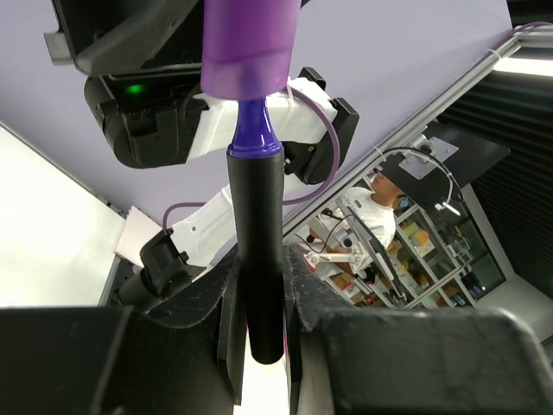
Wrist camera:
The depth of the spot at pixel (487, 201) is 428 cm.
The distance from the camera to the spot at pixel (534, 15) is 216 cm.
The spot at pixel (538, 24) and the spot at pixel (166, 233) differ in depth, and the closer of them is the spot at pixel (166, 233).
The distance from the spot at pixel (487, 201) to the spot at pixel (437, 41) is 424 cm.
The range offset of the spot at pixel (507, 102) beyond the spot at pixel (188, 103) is 257 cm.
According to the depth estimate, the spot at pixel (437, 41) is 73 cm from the camera.
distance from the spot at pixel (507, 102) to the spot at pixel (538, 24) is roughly 258 cm
